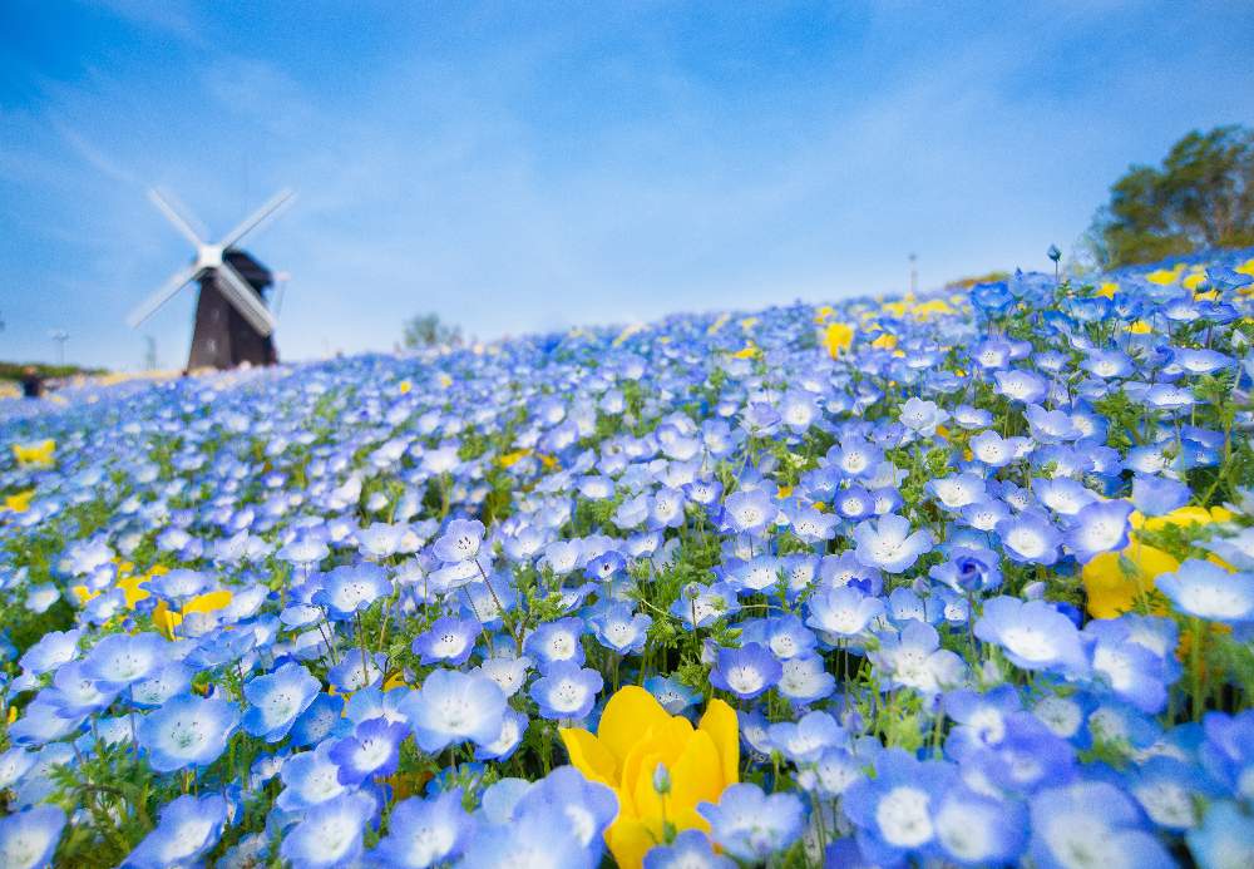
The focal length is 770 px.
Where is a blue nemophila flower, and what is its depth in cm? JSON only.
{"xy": [1032, 635], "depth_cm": 19.1}
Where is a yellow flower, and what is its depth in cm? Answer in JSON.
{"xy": [1140, 562], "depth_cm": 21.4}
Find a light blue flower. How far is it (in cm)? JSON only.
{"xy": [187, 731], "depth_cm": 22.1}
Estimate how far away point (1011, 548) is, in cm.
23.1
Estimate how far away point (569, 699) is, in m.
0.224
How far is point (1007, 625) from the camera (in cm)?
19.4
